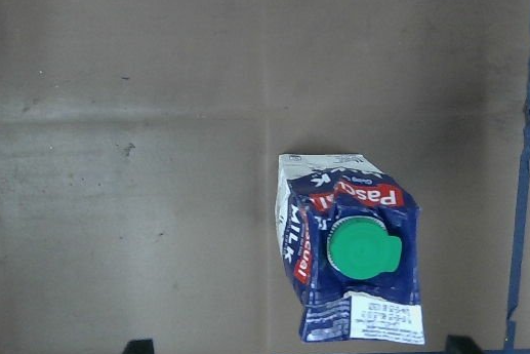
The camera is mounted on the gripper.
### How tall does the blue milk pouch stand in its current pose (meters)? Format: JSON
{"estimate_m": 0.196}

